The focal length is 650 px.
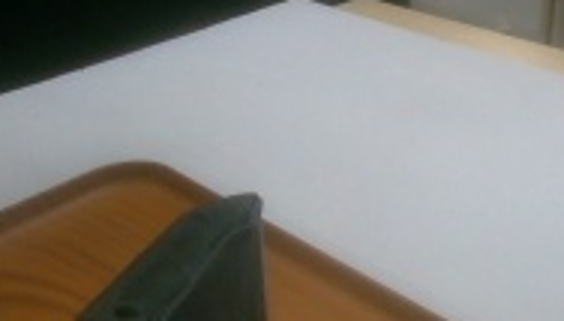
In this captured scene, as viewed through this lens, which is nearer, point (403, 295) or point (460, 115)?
point (403, 295)

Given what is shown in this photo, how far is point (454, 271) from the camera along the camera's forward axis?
1.052 ft

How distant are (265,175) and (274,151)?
0.029m

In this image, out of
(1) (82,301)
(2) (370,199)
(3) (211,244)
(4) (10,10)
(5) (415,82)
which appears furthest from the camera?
(4) (10,10)

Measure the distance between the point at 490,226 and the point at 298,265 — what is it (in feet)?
0.355

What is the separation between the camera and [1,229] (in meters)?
0.385

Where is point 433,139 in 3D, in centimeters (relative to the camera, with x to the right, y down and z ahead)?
(10.3, -1.4, 43.2)

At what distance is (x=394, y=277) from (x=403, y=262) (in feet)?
0.039

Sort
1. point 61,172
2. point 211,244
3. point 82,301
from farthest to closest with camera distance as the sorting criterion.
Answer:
point 61,172, point 82,301, point 211,244

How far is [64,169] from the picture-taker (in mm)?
445

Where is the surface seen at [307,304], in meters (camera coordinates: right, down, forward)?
(0.013, 0.069, 0.312)

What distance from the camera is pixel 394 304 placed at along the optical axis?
29.5 centimetres

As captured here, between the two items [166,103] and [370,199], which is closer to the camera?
[370,199]

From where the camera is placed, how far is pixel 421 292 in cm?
31.1

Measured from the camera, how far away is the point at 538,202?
0.359 metres

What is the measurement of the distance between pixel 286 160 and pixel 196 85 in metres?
0.139

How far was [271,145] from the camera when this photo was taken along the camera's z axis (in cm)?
44.6

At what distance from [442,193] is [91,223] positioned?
0.198m

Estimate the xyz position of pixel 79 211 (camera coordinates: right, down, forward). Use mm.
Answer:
(-110, 29, 397)

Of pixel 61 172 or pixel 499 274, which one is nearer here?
pixel 499 274

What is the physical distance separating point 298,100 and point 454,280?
0.223 m

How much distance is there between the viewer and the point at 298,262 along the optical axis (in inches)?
13.24

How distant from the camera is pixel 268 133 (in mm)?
461
